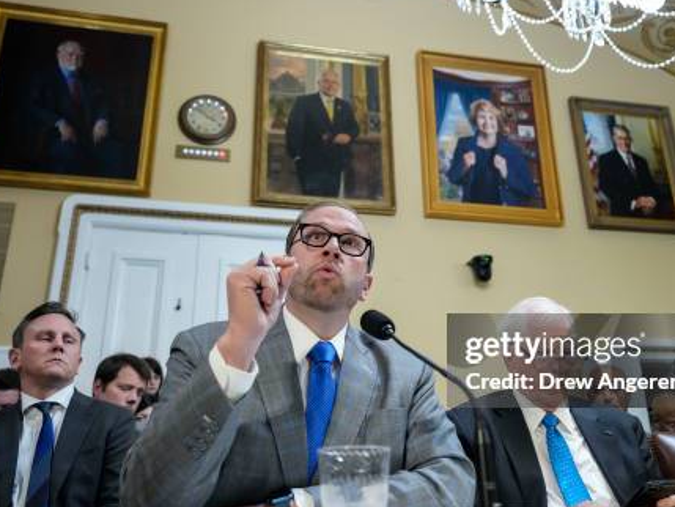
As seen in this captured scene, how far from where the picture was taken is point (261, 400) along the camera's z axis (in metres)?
1.39

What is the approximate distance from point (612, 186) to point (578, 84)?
38.5 inches

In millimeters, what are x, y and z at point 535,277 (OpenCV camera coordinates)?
(1436, 176, 4426)

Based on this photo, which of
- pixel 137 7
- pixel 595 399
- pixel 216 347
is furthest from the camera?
pixel 137 7

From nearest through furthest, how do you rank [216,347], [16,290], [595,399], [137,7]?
[216,347] → [595,399] → [16,290] → [137,7]

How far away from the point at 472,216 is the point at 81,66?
9.77 ft

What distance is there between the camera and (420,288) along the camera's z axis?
4.26m

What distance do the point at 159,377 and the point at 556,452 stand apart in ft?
7.89

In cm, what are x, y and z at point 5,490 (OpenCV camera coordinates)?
(-109, 78, 208)

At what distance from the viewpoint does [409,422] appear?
1.51 m

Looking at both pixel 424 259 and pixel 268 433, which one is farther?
pixel 424 259

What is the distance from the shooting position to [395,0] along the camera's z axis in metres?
5.13

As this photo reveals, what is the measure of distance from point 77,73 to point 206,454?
3.97 metres

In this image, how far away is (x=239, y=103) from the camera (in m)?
4.52

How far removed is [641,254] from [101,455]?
4.08 m

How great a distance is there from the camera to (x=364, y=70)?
479cm

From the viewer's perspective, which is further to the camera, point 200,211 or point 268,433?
point 200,211

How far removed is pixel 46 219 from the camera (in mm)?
3979

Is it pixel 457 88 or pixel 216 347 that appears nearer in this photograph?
pixel 216 347

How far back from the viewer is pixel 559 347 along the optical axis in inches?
94.1

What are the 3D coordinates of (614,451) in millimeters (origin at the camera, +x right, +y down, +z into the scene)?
(953, 680, 2095)

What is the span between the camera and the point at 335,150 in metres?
4.45

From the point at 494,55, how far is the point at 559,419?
3766 millimetres
